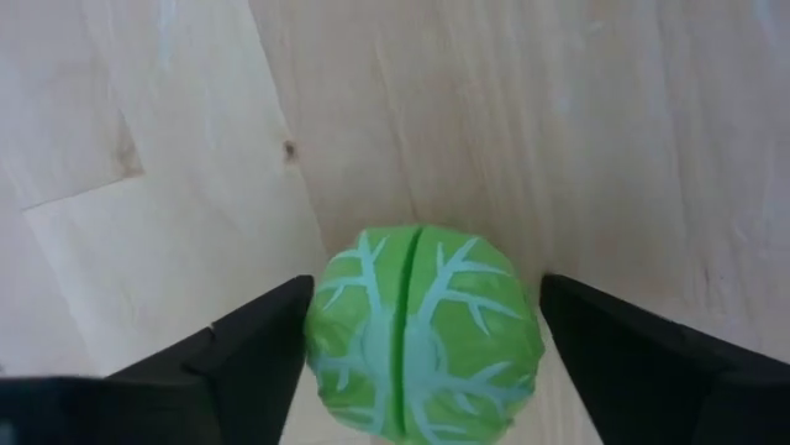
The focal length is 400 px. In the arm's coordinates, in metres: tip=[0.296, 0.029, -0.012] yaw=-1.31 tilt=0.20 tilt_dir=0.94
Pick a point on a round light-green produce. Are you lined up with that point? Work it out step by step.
Round light-green produce: pixel (426, 334)
Where the gripper would land: (435, 296)
Offset right in the image ≈ 0.000 m
Offset up in the image ≈ 0.006 m (measured parallel to the ground, though from here the point appears below the landing spot)
Image right, in the arm's axes = (cos(yaw), sin(yaw)) = (cos(-1.31), sin(-1.31)) = (0.258, -0.966)
Image up, in the arm's axes = (-sin(yaw), cos(yaw)) = (0.966, 0.258)
Move = offset right * image right + offset up * image up = 0.000 * (0.258, -0.966) + 0.006 * (0.966, 0.258) = (0.006, 0.002) m
Goal = tip + move = (0.296, 0.029) + (0.006, 0.002) = (0.302, 0.031) m
Length of the move = sqrt(0.006^2 + 0.002^2) = 0.006 m
Lined up (within 0.02 m)? 0.006 < 0.02, so yes
